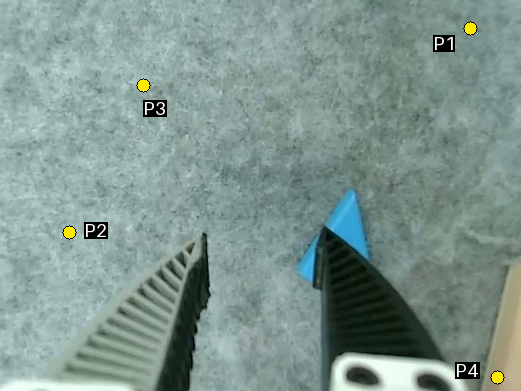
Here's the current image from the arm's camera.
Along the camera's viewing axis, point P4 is 15.4 cm out.
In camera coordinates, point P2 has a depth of 13.7 cm.
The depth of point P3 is 13.3 cm.
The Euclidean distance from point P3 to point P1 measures 11.1 cm.
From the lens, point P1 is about 14.3 cm away.
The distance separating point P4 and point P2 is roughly 15.9 cm.
